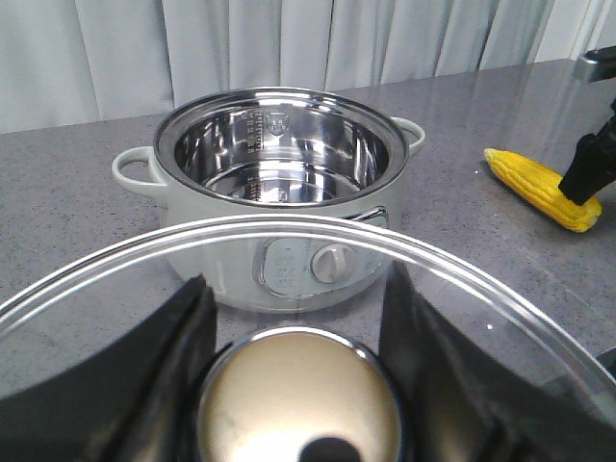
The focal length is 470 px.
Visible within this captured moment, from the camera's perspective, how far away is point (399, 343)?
10.9cm

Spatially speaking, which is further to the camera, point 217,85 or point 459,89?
point 459,89

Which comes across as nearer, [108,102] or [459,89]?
[108,102]

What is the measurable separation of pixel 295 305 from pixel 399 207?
0.128 m

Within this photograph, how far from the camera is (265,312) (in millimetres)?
409

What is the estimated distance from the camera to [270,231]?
198mm

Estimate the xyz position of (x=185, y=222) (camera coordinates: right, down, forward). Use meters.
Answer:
(-0.102, 0.011, 0.391)

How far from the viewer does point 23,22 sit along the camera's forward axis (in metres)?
0.622

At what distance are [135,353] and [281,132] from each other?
0.479m

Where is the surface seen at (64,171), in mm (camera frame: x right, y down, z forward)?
(-319, -49, 619)

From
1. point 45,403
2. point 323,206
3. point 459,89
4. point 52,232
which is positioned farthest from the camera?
point 459,89

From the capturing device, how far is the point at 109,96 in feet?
2.382

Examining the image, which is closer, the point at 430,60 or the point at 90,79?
the point at 90,79

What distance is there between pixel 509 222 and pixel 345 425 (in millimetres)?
547

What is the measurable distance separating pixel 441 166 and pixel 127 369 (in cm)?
65.7

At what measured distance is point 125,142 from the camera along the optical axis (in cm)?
69.0

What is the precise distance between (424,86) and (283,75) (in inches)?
11.76

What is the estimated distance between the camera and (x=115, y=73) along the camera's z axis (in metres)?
0.709

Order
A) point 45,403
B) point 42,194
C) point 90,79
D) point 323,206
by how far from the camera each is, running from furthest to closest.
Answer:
point 90,79 > point 42,194 > point 323,206 > point 45,403

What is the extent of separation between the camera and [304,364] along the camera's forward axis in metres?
0.099

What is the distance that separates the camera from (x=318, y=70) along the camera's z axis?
0.868m

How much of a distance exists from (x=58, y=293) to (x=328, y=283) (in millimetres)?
255

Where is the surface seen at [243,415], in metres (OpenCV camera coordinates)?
(-0.012, 0.039, 0.090)
